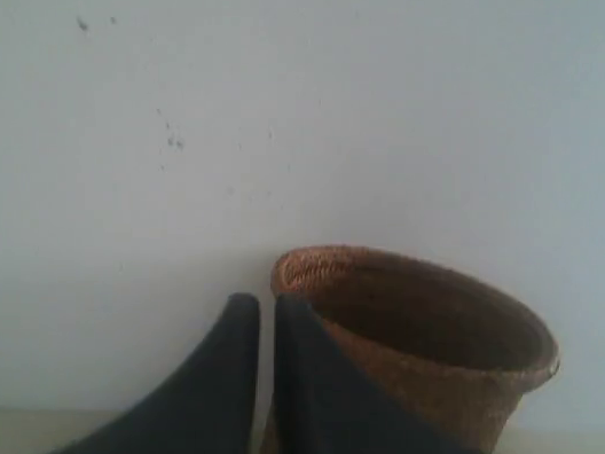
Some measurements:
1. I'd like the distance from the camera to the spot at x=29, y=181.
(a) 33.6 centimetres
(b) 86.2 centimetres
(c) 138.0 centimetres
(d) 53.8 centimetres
(d) 53.8 centimetres
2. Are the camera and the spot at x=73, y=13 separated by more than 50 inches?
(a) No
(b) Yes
(a) No
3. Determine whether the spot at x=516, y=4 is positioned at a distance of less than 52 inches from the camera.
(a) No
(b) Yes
(b) Yes
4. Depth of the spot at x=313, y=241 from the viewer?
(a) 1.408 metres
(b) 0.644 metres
(b) 0.644 metres
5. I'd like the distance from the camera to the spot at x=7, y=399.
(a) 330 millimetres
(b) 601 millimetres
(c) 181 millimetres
(b) 601 millimetres
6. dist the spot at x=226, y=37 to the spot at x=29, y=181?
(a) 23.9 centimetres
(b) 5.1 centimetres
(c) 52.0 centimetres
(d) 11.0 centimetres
(a) 23.9 centimetres
